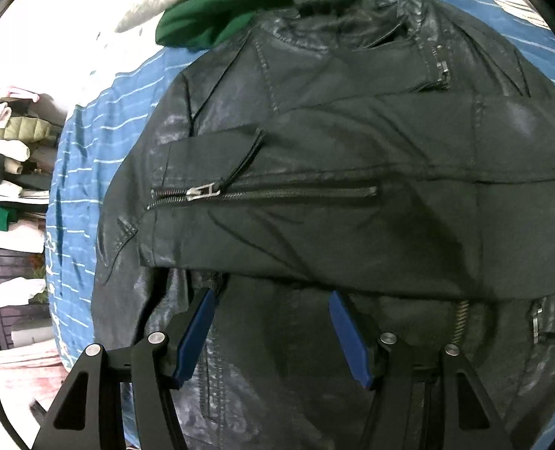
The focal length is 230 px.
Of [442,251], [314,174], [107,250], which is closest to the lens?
[442,251]

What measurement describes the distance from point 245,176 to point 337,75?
10.6cm

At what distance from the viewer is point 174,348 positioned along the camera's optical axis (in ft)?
0.210

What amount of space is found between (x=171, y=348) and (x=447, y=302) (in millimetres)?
137

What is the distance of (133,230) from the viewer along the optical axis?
0.168 m

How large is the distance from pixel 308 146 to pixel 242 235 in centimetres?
6.9

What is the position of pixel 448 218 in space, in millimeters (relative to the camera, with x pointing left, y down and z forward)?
(-94, -5, 102)

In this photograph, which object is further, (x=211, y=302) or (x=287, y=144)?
(x=287, y=144)

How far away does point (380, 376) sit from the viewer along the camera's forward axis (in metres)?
0.055

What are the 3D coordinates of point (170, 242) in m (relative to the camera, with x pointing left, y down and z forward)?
(0.075, 0.012, 0.150)

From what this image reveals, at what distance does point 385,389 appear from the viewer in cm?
4.7

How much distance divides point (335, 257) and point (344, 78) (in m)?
0.130

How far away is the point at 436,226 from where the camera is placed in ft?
0.346

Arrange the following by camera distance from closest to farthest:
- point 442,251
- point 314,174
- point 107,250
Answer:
1. point 442,251
2. point 314,174
3. point 107,250

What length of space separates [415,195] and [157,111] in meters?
0.226

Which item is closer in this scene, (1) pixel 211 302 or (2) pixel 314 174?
(1) pixel 211 302

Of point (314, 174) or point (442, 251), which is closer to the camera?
point (442, 251)

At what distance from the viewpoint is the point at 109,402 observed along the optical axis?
4.1 centimetres

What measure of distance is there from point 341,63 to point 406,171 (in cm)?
10.3

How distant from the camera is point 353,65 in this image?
14.1cm

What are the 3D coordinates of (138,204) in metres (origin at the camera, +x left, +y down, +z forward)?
(0.120, -0.019, 0.174)

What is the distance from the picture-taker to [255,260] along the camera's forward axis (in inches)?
5.31

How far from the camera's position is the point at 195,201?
0.152m
